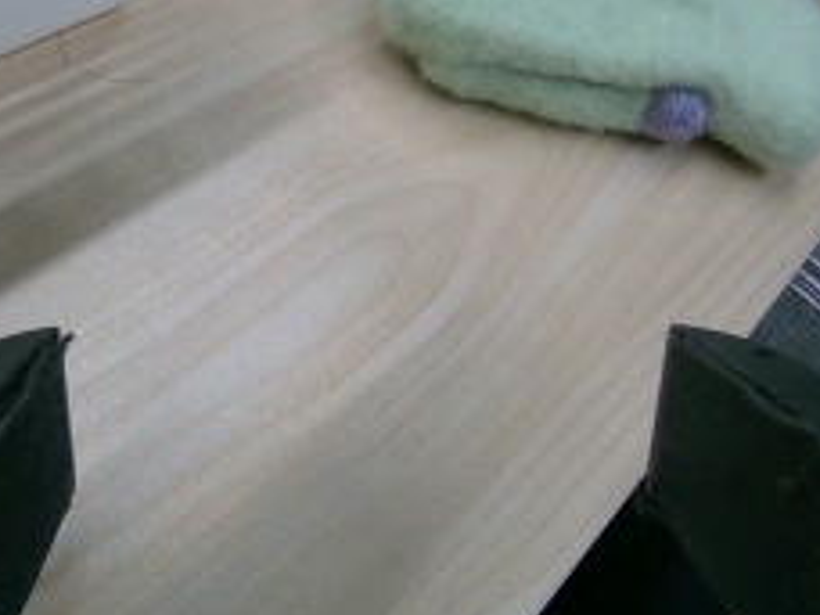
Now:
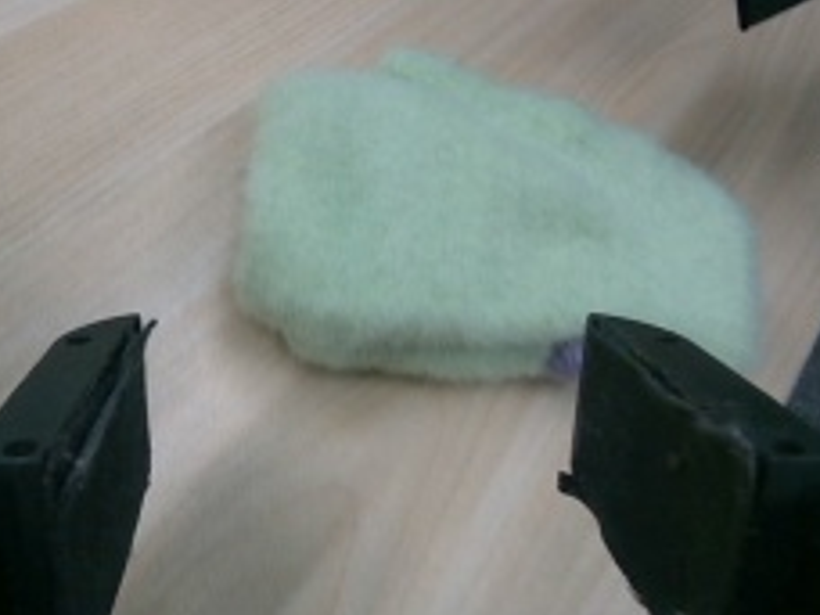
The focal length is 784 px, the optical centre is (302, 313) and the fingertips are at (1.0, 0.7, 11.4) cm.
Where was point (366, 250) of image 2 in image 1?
out of view
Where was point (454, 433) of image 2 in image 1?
[557, 167]
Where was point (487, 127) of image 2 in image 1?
out of view
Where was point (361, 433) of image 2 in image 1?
[477, 152]
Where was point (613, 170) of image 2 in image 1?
out of view
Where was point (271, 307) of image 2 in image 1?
[417, 15]
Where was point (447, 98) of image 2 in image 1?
out of view
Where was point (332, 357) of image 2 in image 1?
[461, 80]
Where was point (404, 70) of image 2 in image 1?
out of view
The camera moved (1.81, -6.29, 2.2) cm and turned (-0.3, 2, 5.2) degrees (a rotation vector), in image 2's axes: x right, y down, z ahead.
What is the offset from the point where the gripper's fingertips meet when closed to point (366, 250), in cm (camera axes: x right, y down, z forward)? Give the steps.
Same point in image 1: out of view, so can't triangulate
Depth ~ 14.2 cm
Right of the camera = (x - centre x) * depth / focal length = (366 - 302) * 14.2 / 784 = 1.2 cm
Down from the camera = (y - centre y) * depth / focal length = (250 - 313) * 14.2 / 784 = -1.1 cm
From the fingertips = (right, down, depth) - fingertips = (1.2, -1.1, 14.2) - (1.0, 0.7, 11.4) = (0.2, -1.8, 2.8) cm
Would closing now pinch that exact spot? no
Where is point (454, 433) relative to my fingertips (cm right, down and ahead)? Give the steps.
Same point in image 1: (557, 167)
Lens distortion: small
Without the rotation = (557, 167) rotated by (0.3, -2, -5.2) degrees = (513, 143)
Disparity in y = 143 - 433 = -290 px
Pixels from centre = 143 - 313 = -170 px
Depth = (focal length * move down - pixels from centre * move ahead) / disparity = (784 * (-6.29) - (-170) * 2.2) / (-290) = (-4931.36 - (-374)) / (-290) = -4557.36 / (-290) = 15.7 cm
Right of the camera = (x - centre x) * depth / focal length = (454 - 302) * 15.7 / 784 = 3.0 cm
Down from the camera = (y - centre y) * depth / focal length = (433 - 313) * 15.7 / 784 = 2.4 cm
From the fingertips = (right, down, depth) - fingertips = (3.0, 2.4, 15.7) - (1.0, 0.7, 11.4) = (2.0, 1.7, 4.3) cm
Would closing now pinch that exact spot? no
